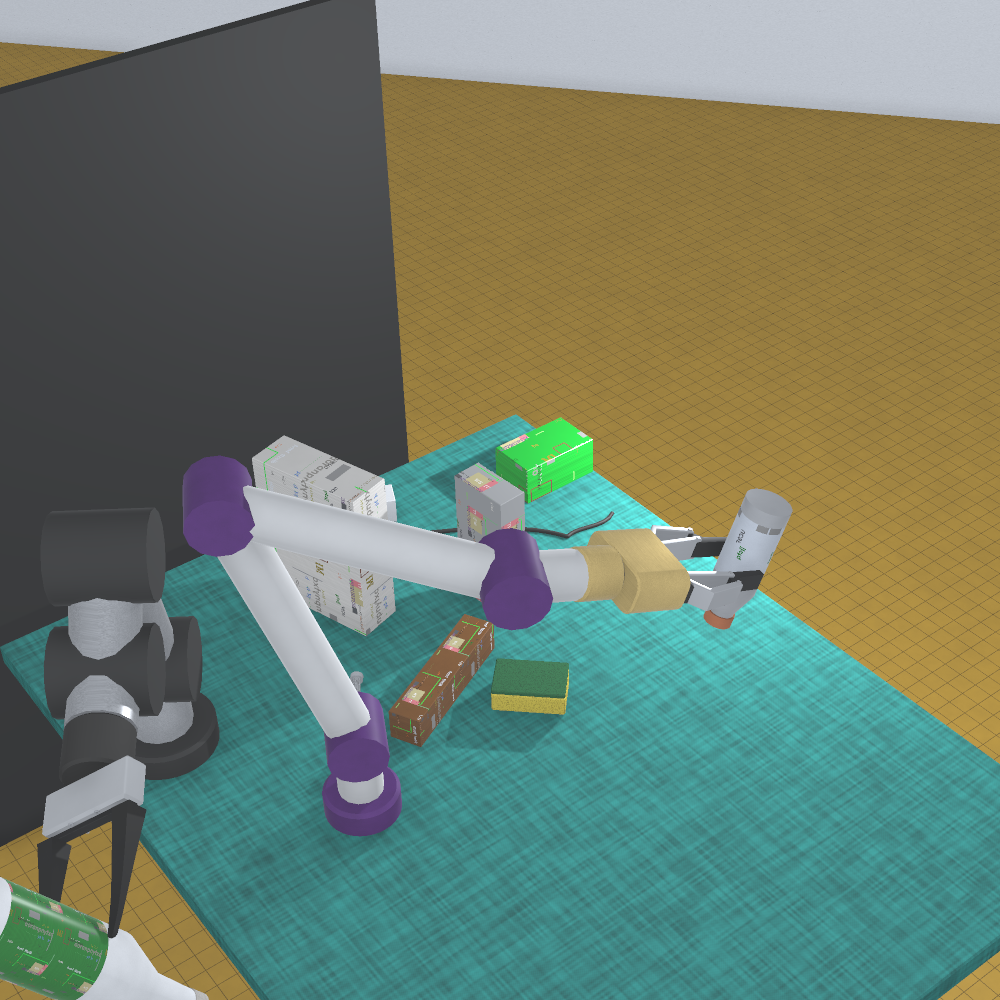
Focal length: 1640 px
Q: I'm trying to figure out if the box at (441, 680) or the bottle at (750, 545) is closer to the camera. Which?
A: The bottle.
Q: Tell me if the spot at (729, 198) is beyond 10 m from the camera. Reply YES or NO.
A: NO.
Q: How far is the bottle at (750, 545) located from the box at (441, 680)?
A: Roughly 0.4 m.
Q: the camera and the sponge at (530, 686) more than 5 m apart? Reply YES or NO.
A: NO.
